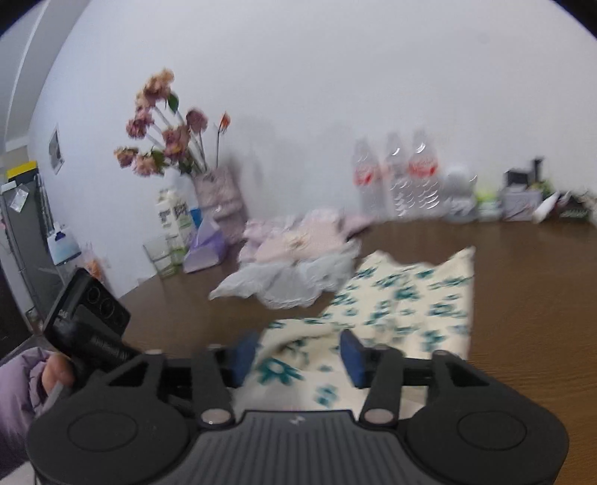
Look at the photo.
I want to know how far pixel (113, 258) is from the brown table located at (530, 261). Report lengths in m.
approximately 1.91 meters

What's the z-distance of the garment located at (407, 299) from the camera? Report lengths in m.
approximately 0.30 meters

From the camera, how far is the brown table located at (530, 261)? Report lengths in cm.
approximately 32 centimeters

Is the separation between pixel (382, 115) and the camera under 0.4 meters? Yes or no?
no

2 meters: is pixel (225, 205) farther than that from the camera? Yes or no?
no

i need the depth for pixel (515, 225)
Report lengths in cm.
approximately 45 centimeters

